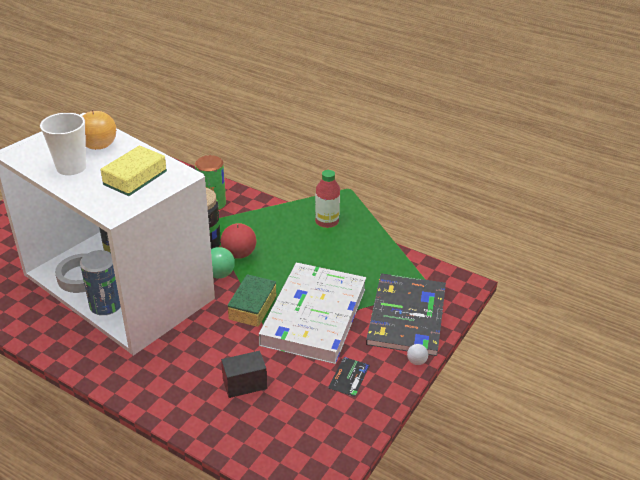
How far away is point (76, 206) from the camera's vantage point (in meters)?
1.392

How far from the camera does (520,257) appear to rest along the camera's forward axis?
289.7 centimetres

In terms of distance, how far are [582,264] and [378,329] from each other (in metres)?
1.544

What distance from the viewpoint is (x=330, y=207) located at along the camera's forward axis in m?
1.825

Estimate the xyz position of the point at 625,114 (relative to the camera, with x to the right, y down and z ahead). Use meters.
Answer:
(1.446, -0.594, 3.763)

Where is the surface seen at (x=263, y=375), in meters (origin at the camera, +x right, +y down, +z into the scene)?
(-0.102, 0.246, 1.442)

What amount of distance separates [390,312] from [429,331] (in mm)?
91

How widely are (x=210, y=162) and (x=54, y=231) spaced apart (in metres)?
0.382

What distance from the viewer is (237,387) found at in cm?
143.8

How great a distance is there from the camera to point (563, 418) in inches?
91.03

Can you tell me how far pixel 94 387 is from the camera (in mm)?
1463

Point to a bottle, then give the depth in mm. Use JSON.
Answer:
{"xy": [327, 200], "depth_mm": 1812}

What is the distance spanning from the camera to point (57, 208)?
1.687 m

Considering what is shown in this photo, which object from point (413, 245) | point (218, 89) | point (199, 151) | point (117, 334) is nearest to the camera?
point (117, 334)

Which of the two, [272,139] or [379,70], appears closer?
[272,139]

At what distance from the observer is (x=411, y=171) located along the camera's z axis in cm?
333.6

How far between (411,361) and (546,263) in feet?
4.974

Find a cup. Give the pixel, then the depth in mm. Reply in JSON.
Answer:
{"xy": [66, 144], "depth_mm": 1419}

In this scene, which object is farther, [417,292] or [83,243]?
[83,243]
